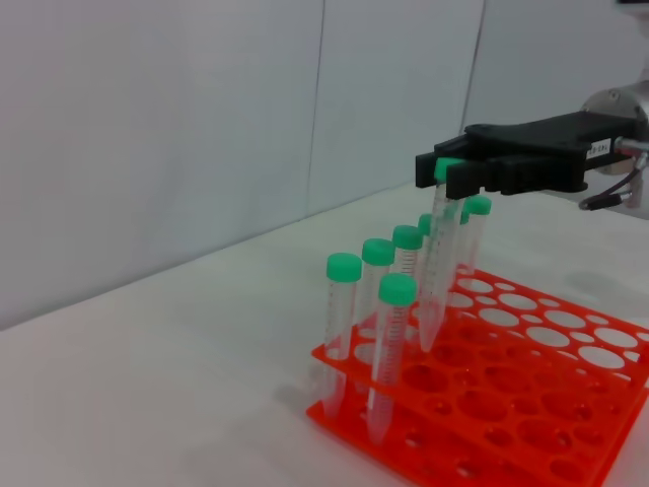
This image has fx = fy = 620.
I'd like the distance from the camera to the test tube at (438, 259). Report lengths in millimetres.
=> ~408 millimeters
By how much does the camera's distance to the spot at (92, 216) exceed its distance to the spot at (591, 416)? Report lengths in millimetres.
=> ~138 millimeters
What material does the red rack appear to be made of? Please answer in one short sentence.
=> The red rack appears to be made of plastic.
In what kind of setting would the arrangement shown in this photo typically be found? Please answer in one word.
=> Laboratory
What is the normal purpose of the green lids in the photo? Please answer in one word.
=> Sealing
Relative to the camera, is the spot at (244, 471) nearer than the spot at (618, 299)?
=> yes
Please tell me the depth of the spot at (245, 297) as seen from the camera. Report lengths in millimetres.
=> ~551 millimeters
